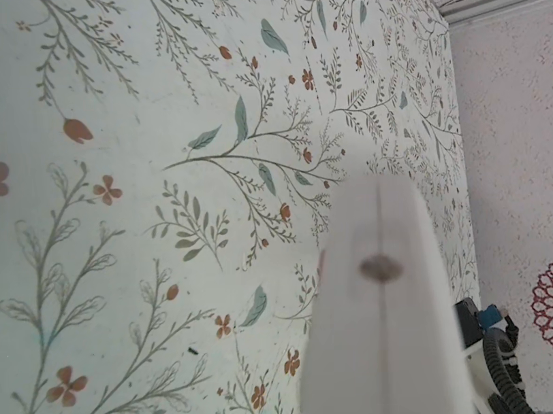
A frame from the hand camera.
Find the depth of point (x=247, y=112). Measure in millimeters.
Approximately 307 millimeters.

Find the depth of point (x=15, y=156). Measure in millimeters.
Approximately 200 millimeters.

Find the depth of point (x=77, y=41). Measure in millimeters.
Approximately 224 millimeters.

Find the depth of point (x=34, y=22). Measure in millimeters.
Approximately 210 millimeters.

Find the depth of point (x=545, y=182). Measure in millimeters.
Approximately 727 millimeters.

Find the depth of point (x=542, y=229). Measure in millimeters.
Approximately 729 millimeters.

